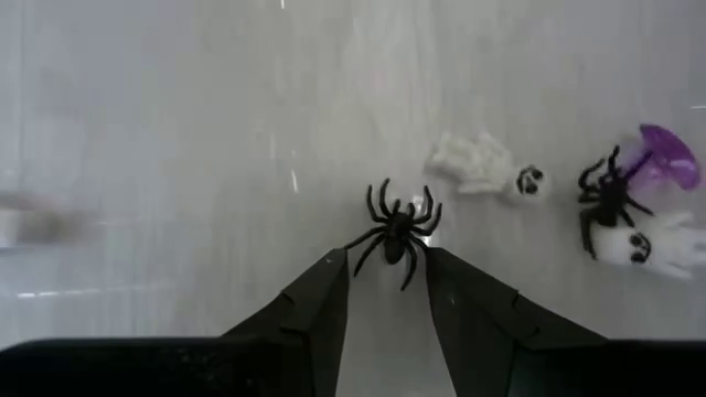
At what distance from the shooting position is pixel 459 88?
11.6 cm

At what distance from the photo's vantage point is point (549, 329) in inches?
2.38

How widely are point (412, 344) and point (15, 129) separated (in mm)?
142

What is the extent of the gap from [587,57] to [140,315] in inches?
6.49

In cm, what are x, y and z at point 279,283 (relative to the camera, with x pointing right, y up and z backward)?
(-2.3, -2.5, -10.9)

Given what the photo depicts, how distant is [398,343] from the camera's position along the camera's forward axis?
10.7 centimetres

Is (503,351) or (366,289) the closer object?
(503,351)

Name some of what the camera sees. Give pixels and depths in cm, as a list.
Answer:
- black spider (395, 231): 11.0 cm

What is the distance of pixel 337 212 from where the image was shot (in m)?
0.111

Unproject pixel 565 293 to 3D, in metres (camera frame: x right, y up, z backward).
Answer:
(0.065, -0.028, -0.110)

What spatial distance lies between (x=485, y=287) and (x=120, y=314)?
105 millimetres

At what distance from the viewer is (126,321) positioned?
107 mm

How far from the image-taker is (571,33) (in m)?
0.119

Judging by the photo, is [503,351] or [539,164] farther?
[539,164]

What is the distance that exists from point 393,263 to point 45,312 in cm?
10.6

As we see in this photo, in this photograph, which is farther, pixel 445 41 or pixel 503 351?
pixel 445 41

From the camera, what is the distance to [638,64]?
118 millimetres

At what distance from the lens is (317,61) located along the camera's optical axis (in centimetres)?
11.7
